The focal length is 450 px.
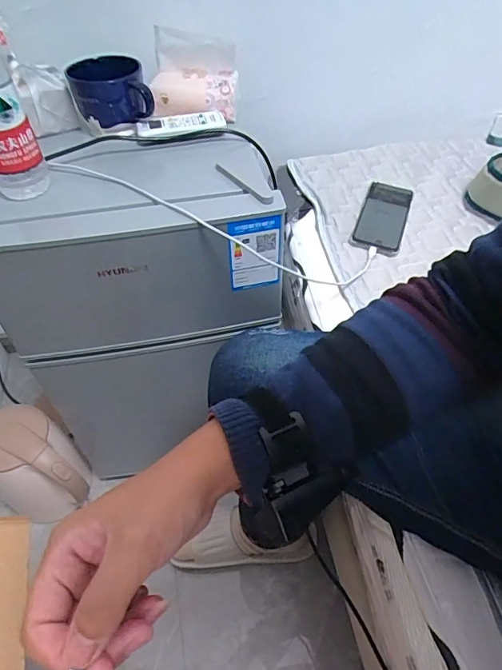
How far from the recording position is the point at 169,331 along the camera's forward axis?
2.137 ft

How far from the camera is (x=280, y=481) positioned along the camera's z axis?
1.092 feet

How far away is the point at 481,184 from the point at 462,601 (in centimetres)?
66.4

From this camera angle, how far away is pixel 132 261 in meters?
0.552

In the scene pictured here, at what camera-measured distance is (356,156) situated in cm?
89.1

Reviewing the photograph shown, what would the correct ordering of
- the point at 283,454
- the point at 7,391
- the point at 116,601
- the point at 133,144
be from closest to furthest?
the point at 116,601, the point at 283,454, the point at 133,144, the point at 7,391

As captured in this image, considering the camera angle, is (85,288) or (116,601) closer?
(116,601)

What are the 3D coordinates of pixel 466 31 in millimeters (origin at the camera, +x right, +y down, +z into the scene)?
(437, -615, 913)

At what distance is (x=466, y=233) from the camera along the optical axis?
736mm

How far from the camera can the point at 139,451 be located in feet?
3.220

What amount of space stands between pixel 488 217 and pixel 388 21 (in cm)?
44.6

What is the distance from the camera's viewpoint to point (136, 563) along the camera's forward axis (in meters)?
0.240

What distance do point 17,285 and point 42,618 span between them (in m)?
0.419

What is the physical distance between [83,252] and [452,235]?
568 millimetres

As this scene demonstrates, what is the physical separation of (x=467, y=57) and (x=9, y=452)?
3.924 feet

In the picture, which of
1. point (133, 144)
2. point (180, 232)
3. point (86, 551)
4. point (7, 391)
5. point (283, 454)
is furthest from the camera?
point (7, 391)

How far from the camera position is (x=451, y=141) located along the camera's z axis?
0.934 metres

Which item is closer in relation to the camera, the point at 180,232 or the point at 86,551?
the point at 86,551

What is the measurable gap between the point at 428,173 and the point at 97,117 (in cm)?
59.2

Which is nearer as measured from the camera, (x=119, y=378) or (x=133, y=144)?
(x=133, y=144)

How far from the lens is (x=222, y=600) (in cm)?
83.0

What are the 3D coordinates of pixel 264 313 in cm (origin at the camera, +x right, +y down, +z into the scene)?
(1.9, -3.2, 66.5)

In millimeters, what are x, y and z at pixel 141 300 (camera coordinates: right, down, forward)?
(-147, -46, 602)
